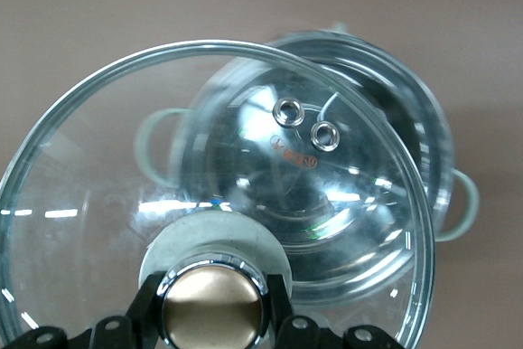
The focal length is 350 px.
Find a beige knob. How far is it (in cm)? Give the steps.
Position in the image: (212, 305)
Edge pixels: (163, 314), (262, 314)
Span in the image = 262 - 163 = 99 px
Real span ≈ 3.8 cm
Distance from the camera = focal length · real span / span in the image = 350 · 3.8 / 99 = 13.4 cm
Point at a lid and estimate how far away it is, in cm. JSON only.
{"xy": [337, 178], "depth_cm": 20.4}
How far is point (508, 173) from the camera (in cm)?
43.7
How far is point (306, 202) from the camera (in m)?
0.208
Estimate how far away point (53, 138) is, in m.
0.198
